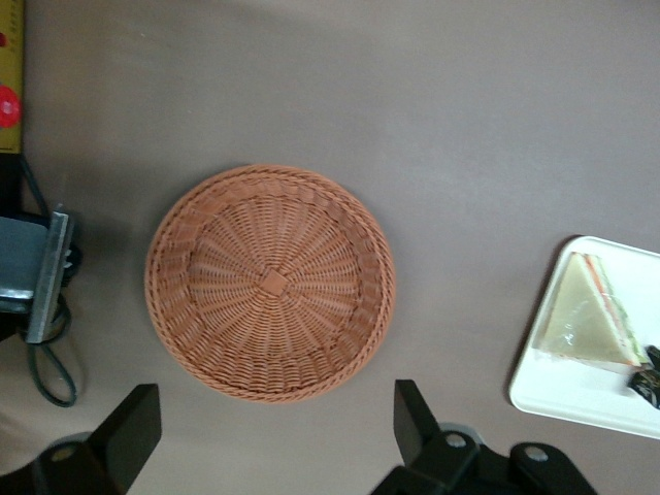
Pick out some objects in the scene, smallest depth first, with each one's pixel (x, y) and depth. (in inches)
1. wrapped sandwich: [587, 323], 19.9 in
2. round wicker basket: [266, 283], 20.0 in
3. white plastic tray: [541, 384], 22.8 in

